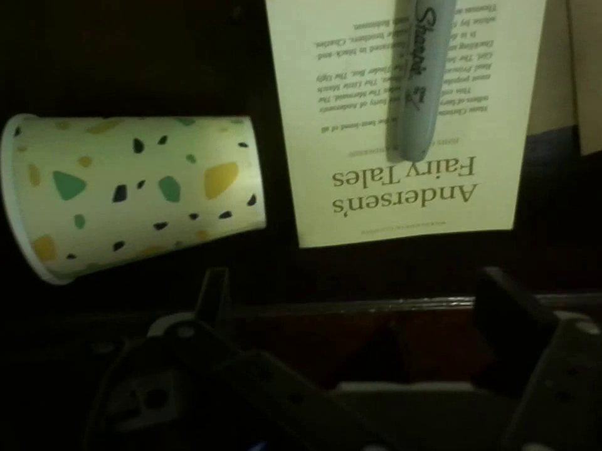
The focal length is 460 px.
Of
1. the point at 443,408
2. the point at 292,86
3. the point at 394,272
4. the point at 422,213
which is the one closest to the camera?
the point at 443,408

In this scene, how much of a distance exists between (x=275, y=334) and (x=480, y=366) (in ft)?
0.557

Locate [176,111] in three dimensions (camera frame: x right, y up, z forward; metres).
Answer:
(-0.070, 0.065, 0.256)

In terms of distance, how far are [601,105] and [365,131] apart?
0.131 m

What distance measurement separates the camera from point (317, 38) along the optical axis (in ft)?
0.732

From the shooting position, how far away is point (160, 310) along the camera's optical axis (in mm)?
327

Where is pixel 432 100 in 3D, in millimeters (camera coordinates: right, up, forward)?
(61, 59, 221)

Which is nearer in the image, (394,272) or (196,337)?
(196,337)

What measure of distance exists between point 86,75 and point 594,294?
36.8 centimetres

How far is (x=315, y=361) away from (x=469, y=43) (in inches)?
9.78

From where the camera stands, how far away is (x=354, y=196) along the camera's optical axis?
0.888 feet

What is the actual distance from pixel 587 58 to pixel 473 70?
6.8 centimetres

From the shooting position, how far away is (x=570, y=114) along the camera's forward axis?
0.270m

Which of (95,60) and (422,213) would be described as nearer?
(95,60)

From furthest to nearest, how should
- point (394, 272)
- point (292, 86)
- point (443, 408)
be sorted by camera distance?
point (394, 272), point (292, 86), point (443, 408)

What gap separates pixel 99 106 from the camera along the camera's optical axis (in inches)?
9.89

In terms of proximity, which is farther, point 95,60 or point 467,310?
point 467,310

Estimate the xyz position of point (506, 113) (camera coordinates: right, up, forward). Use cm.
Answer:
(10.4, 5.7, 24.3)

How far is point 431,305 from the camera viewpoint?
34.5 cm

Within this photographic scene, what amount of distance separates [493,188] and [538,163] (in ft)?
0.148

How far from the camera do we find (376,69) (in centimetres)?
23.2

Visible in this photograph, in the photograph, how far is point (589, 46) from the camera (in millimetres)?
247

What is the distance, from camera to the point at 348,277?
0.327m
